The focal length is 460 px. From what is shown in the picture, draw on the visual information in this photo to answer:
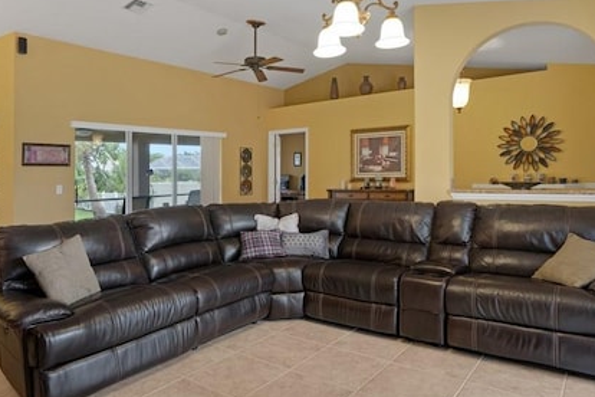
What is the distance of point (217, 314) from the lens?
3.57 metres

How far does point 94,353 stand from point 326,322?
206 centimetres

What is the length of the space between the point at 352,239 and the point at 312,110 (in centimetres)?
392

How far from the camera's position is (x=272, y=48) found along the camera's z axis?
6830 millimetres

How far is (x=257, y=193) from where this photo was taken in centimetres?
823

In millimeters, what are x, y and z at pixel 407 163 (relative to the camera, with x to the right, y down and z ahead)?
(1666, -557, 7107)

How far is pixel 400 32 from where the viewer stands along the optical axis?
2.96 m

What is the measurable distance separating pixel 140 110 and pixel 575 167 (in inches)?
233

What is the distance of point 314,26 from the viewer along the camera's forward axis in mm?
5545

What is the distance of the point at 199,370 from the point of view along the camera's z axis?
313cm

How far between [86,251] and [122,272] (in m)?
0.33

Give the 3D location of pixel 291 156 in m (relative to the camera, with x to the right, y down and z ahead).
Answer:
(-0.17, -0.97, 10.26)

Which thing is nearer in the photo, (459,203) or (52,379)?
(52,379)

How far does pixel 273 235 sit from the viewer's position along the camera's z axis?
15.1 ft

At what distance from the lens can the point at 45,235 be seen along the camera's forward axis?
3118 millimetres

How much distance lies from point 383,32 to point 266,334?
251 cm

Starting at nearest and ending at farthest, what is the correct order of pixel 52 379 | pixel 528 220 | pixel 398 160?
pixel 52 379
pixel 528 220
pixel 398 160

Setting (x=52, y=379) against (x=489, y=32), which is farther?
(x=489, y=32)

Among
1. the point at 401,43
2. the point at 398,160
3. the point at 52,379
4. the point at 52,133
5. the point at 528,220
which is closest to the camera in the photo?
the point at 52,379

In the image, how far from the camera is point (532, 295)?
3.21 metres

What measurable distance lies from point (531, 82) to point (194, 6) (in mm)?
4617

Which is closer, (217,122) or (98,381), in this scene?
(98,381)

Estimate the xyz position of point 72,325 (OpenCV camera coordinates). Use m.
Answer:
(-1.28, 0.72, 2.56)
